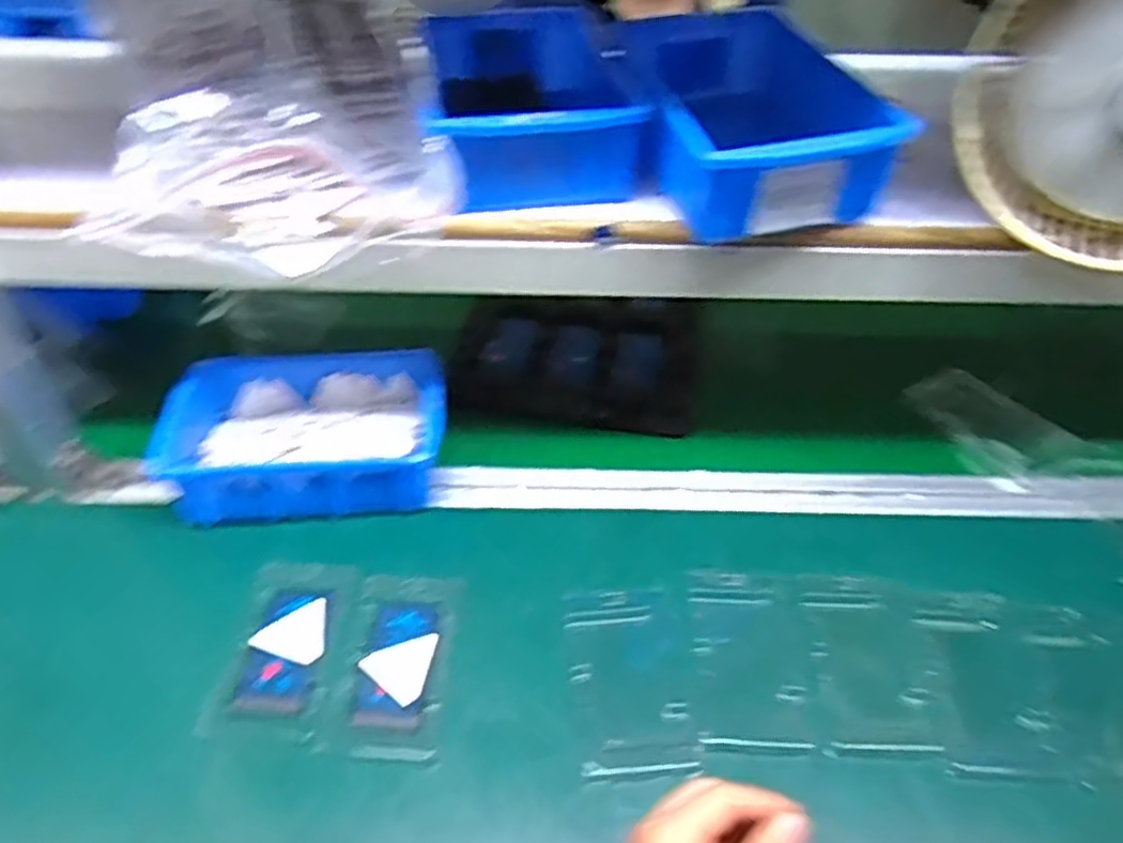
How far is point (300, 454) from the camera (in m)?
0.617
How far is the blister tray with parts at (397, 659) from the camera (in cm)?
53.4
